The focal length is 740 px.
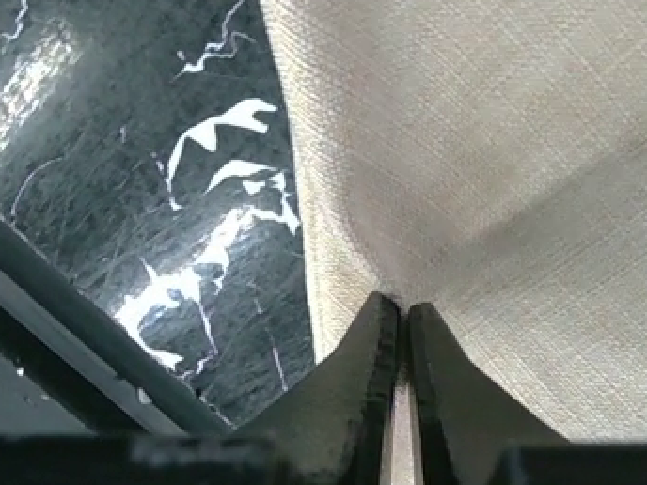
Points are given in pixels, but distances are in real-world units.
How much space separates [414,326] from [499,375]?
44 mm

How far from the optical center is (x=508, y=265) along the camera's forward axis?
14.7 centimetres

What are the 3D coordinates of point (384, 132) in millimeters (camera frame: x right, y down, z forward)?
(12, -21, 143)

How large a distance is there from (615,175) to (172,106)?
3.68 inches

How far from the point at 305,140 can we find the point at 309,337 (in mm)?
57

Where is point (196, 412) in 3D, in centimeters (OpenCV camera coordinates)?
(-3.6, 4.9, 21.9)

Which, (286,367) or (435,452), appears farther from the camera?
(286,367)

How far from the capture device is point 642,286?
0.140m

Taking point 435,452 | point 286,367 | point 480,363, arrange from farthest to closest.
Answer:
point 286,367
point 480,363
point 435,452

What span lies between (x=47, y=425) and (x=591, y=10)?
204 millimetres

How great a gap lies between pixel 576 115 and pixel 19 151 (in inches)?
5.14

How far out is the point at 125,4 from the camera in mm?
153

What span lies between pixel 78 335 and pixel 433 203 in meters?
0.121

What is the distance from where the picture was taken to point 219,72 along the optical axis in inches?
6.06

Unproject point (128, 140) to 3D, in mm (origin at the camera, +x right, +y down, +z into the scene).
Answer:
(-43, -23, 171)

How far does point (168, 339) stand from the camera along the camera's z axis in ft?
0.670

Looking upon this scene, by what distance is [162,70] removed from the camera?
0.519 feet

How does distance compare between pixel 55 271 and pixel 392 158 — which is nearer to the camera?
pixel 392 158

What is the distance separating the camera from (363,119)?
0.143 metres

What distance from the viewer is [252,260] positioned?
0.587ft

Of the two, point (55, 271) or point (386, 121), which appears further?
point (55, 271)

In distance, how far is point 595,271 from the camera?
14.2 centimetres

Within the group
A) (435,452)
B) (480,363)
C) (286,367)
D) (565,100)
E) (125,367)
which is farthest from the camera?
(125,367)
